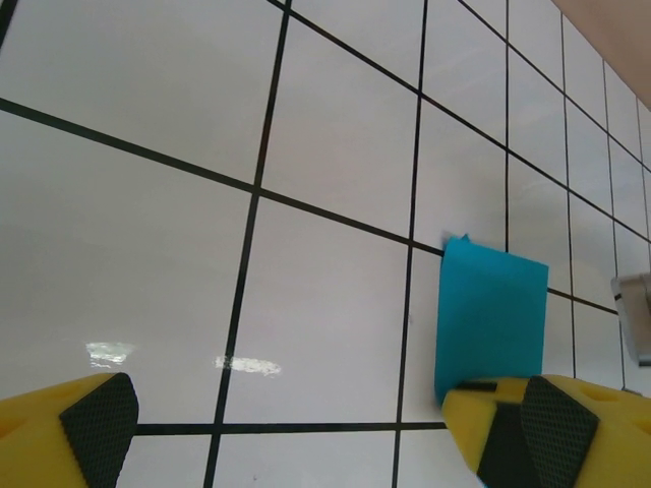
Which of these two is further from the camera: the spot at pixel (335,398), the spot at pixel (597,44)? -> The spot at pixel (597,44)
Answer this for the image: the spot at pixel (96,250) closer to the camera than the spot at pixel (586,250)? -> Yes
distance from camera to the spot at pixel (320,474) (millimetres)? -> 180 millimetres
Camera-to-spot at pixel (244,319) range (millimetres)? -> 169 millimetres
What is the direct line distance between the spot at pixel (74,395) and the spot at pixel (320,474) (millimetres)? -> 134 millimetres
